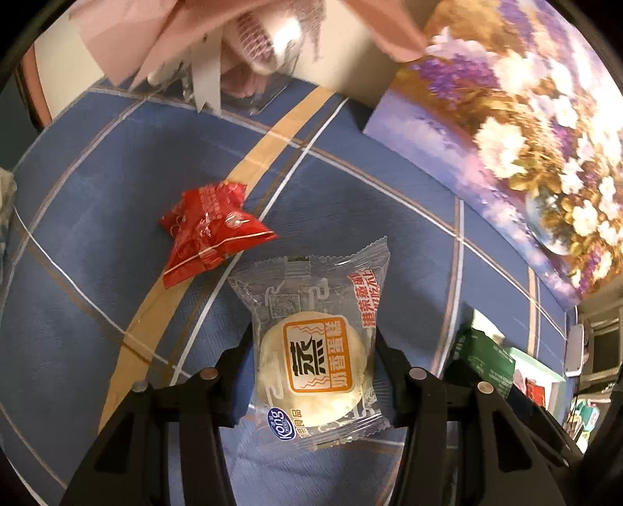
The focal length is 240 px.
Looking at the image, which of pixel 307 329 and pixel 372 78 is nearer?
pixel 307 329

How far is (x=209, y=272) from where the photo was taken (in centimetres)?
15.9

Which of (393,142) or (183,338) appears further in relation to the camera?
(393,142)

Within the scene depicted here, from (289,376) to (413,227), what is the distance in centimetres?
19.5

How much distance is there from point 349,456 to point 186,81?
1.330ft

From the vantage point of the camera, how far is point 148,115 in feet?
0.625

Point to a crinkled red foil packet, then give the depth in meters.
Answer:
[212, 230], 0.122 meters

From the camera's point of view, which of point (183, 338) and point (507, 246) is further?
point (507, 246)

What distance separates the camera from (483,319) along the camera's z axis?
0.194m

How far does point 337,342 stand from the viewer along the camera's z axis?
0.302 feet

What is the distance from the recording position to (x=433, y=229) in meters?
0.232

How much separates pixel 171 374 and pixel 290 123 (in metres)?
0.260

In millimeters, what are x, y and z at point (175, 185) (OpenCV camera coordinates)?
(-115, -69, 173)

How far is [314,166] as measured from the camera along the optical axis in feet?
0.708

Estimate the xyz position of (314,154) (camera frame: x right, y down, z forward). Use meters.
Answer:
(0.003, -0.112, 0.222)

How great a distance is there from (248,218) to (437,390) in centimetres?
12.4

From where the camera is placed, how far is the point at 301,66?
0.255 m

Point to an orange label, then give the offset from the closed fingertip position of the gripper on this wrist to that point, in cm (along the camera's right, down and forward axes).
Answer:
[314, 360], offset (0.1, 0.2, -4.1)

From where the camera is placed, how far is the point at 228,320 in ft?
0.499
